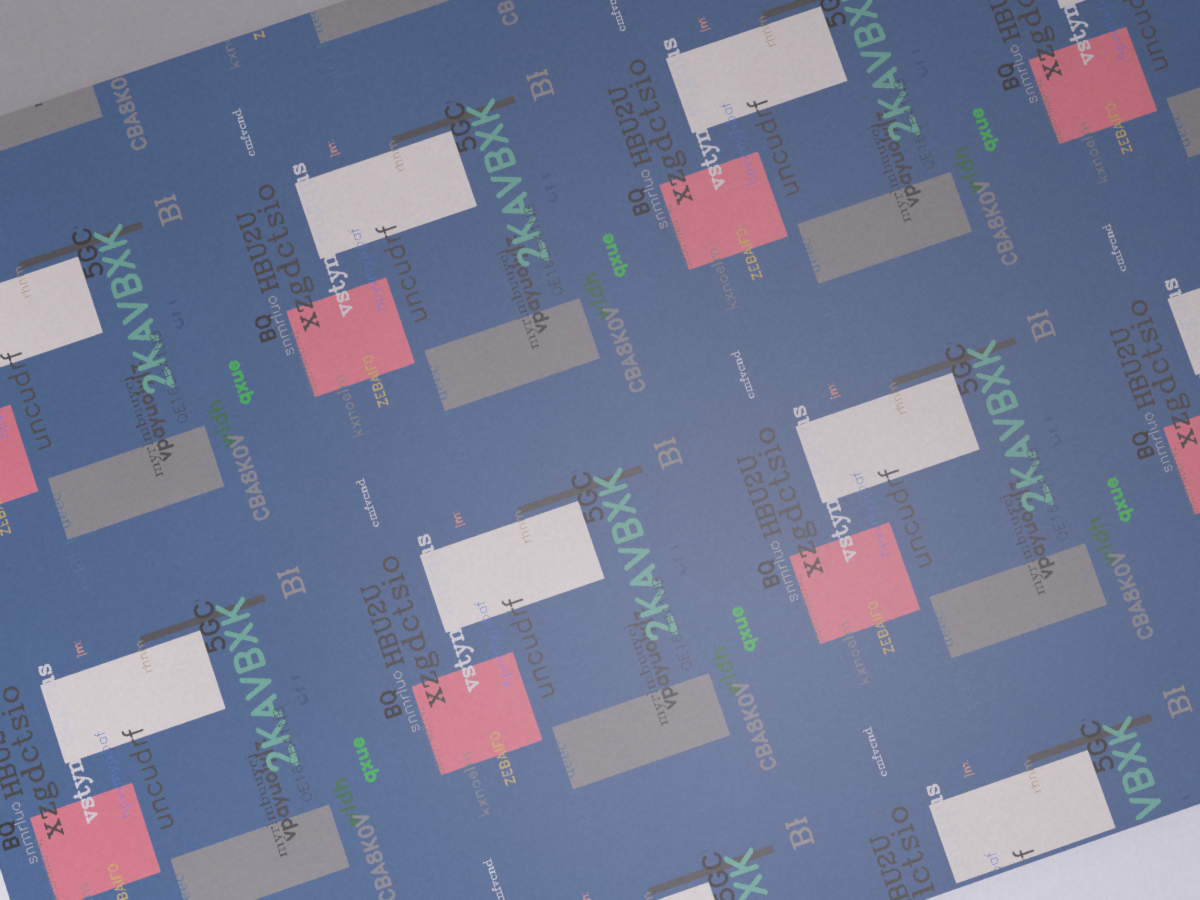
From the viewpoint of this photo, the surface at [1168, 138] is 334 millimeters away.
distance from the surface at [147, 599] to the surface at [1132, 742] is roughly 158 millimeters
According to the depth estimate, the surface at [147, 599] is 328 millimeters from the camera.
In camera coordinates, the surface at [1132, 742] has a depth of 326 millimeters.
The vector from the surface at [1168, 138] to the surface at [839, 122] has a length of 53 millimeters.
